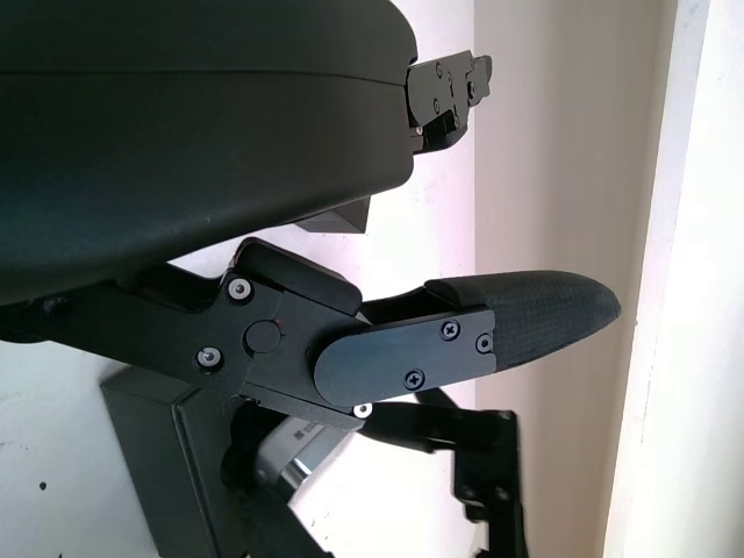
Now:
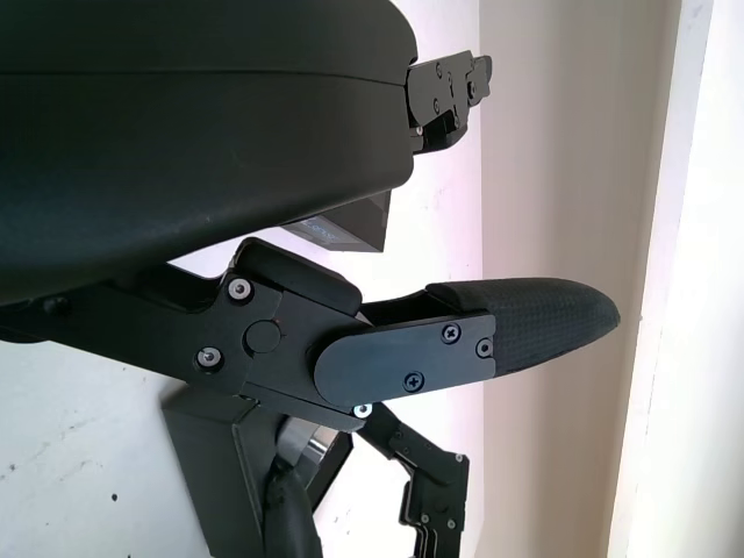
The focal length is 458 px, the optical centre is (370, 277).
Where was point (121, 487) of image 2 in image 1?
[52, 474]
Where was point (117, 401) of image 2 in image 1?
[50, 376]
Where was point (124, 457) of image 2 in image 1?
[57, 440]
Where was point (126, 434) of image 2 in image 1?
[59, 413]
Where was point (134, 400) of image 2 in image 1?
[71, 375]
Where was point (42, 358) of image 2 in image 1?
out of view
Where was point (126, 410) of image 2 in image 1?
[60, 387]
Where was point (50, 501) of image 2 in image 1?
out of view
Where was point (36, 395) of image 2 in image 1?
out of view
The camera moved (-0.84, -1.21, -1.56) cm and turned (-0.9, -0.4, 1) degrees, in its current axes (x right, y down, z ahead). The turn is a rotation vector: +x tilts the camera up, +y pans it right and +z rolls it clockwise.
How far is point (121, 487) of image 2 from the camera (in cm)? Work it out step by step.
Match in image 1: (52, 474)
Lens distortion: small
With the camera's turn undone = (52, 474) rotated by (0.9, 0.4, -1) degrees = (62, 470)
Parallax in x = 62 − 121 = -59 px
Pixels from centre = 62 − 370 = -308 px
Depth = (focal length × move right − pixels from centre × move ahead) / parallax = (458 × (-0.84) − (-308) × (-1.56)) / (-59) = (-384.72 − 480.48) / (-59) = -865.2 / (-59) = 14.7 cm
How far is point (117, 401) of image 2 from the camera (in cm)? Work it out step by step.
Match in image 1: (50, 376)
Lens distortion: small
With the camera's turn undone = (50, 376) rotated by (0.9, 0.4, -1) degrees = (57, 374)
Parallax in x = 57 − 117 = -60 px
Pixels from centre = 57 − 370 = -313 px
Depth = (focal length × move right − pixels from centre × move ahead) / parallax = (458 × (-0.84) − (-313) × (-1.56)) / (-60) = (-384.72 − 488.28) / (-60) = -873 / (-60) = 14.6 cm
